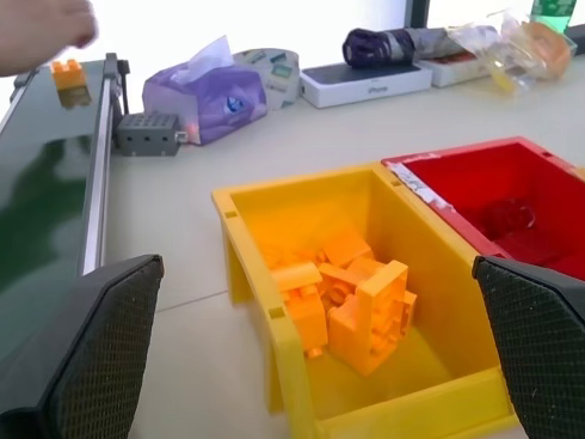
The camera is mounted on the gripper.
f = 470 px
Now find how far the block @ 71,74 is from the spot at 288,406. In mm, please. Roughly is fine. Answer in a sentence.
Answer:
Measured in 3D, the distance from the spot at 288,406 to the block @ 71,74 is 479 mm.
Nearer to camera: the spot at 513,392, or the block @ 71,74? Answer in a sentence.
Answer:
Between the block @ 71,74 and the spot at 513,392, the nearer to the camera turns out to be the spot at 513,392.
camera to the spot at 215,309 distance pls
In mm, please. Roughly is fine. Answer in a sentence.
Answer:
Along the camera's viewing axis, the spot at 215,309 is 329 mm out.
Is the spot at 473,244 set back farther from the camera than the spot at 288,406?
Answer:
Yes
